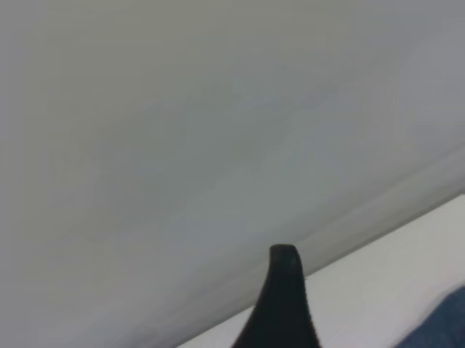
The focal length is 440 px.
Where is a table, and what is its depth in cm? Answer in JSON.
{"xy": [378, 289], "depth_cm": 77.0}
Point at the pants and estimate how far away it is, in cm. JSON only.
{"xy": [450, 325], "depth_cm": 67.5}
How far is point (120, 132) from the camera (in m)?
0.576
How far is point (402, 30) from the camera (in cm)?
64.4
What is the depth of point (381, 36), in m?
0.637
